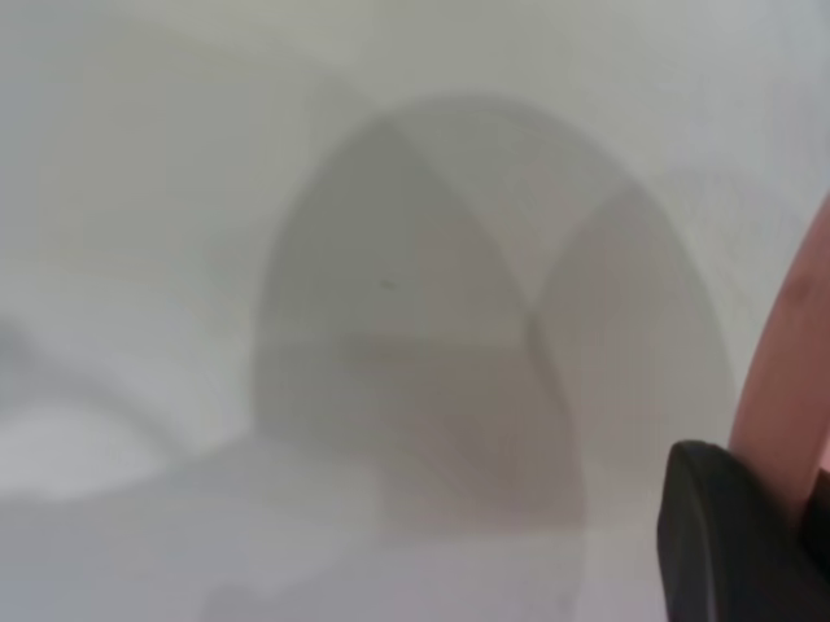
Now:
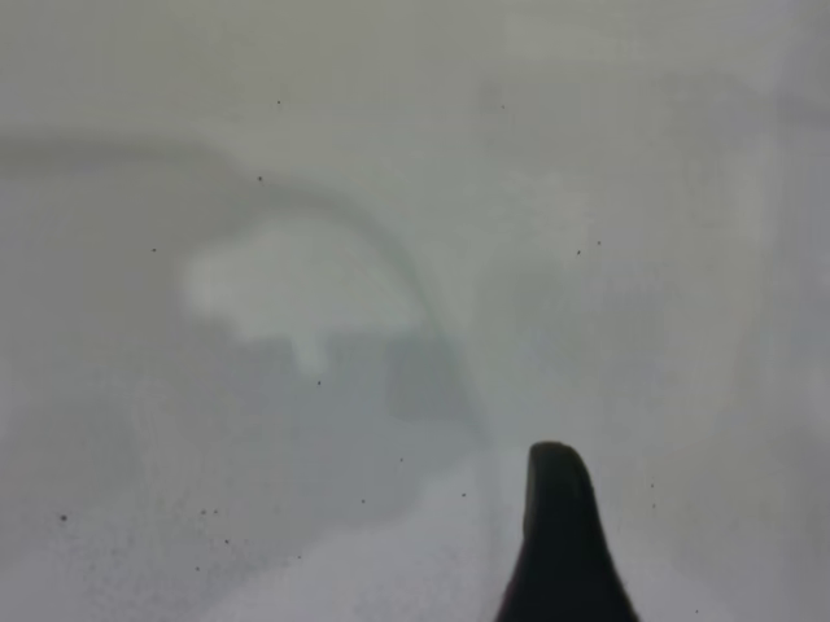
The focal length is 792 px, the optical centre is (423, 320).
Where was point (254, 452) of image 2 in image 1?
out of view
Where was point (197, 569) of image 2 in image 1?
out of view
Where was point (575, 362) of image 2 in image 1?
out of view
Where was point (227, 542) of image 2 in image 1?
out of view
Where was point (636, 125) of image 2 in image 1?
[620, 458]
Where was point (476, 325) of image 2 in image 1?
out of view
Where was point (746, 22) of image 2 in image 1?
[703, 376]
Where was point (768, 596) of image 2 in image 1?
out of view
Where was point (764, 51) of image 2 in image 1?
[716, 403]
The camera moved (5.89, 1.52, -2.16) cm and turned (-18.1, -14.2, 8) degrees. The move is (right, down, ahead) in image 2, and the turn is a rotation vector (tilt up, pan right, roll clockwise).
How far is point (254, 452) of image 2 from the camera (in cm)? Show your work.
Match in image 1: out of view, so can't triangulate
Depth ≈ 22.4 cm
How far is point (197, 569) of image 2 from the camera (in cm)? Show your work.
Match in image 1: out of view, so can't triangulate
Depth ≈ 22.1 cm
